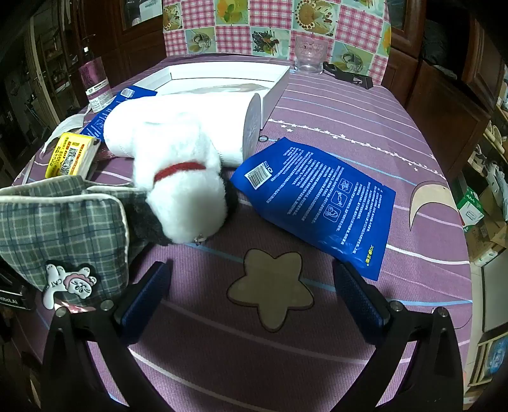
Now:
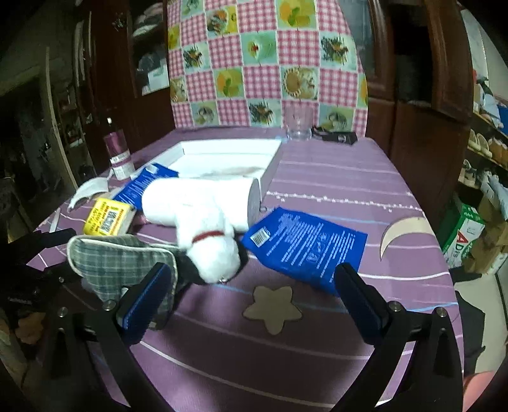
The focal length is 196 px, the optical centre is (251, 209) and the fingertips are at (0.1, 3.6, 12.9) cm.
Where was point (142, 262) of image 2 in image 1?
[68, 220]
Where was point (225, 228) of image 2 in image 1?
[207, 157]
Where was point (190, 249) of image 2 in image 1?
[151, 192]
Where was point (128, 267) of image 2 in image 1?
[47, 231]
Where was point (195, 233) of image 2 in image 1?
[159, 166]
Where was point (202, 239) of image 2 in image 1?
[168, 175]
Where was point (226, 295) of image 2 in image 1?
[205, 262]
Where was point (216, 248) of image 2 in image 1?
[189, 190]
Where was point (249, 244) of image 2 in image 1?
[242, 185]
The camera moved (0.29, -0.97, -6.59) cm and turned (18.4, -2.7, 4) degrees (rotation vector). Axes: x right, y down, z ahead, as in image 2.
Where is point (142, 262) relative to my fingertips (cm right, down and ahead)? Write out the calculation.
Match in image 1: (68, 220)
Lens distortion: too large to triangulate
Depth by eye ≈ 12.2 cm
Right of the camera ≈ -7.9 cm
Down from the camera ≈ 3.9 cm
Offset = (right, down, depth) − fingertips = (-7.9, 3.9, 12.2) − (0.1, 3.6, 12.9) = (-8.0, 0.3, -0.7) cm
Would the fingertips close on that exact spot? no
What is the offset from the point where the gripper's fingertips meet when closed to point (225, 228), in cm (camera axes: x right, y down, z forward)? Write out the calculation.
Match in image 1: (207, 157)
Lens distortion: small
Without the rotation = (207, 157) rotated by (-18.4, 2.7, -4) degrees = (217, 224)
Shift in x = 217 − 225 = -8 px, too small to triangulate
Depth by eye ≈ 18.5 cm
Right of the camera = (x − centre x) × depth / focal length = (225 − 251) × 18.5 / 196 = -2.5 cm
Down from the camera = (y − centre y) × depth / focal length = (228 − 209) × 18.5 / 196 = 1.8 cm
Offset = (right, down, depth) − fingertips = (-2.5, 1.8, 18.5) − (0.1, 3.6, 12.9) = (-2.6, -1.8, 5.6) cm
Would the fingertips close on that exact spot? no
